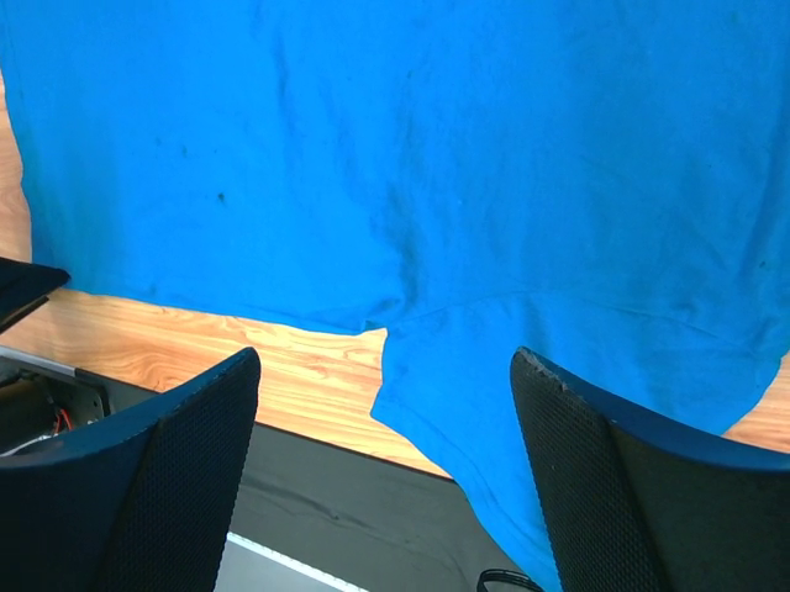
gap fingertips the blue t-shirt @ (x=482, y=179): 14 centimetres.
